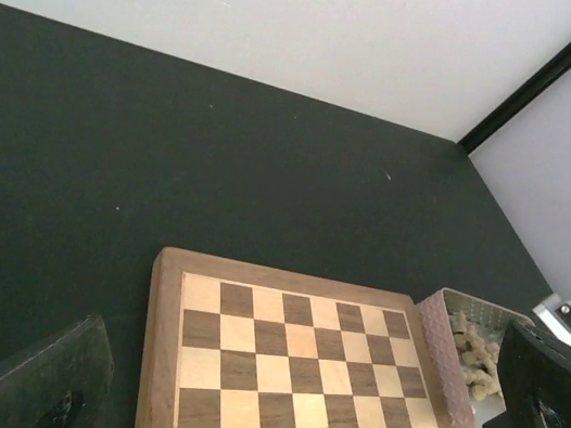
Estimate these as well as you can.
The distance between the lens and the point at <235, 77> is 24.2 inches.
The distance from the camera to the point at <138, 82> is 19.8 inches.
In this image, the depth of the point at <217, 418> is roughly 11.9 inches.
Along the camera's viewing axis, the point at <373, 283> is 19.9 inches out.
